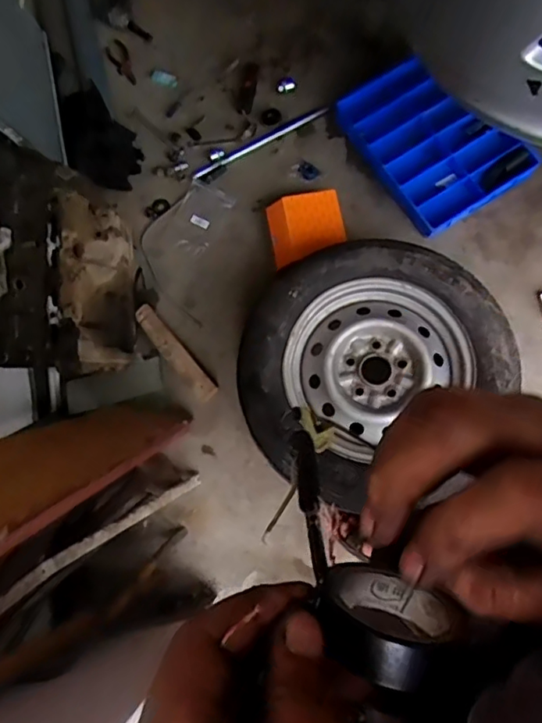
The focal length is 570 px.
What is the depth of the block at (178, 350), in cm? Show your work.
Opposite edges: (137, 309), (211, 397)
Physical size ≈ 28.2 cm
Apparent size = √((211 − 137)² + (397 − 309)²) = 115 px
Depth = focal length × physical size / apparent size = 570 × 28.2 / 115 = 139.8 cm
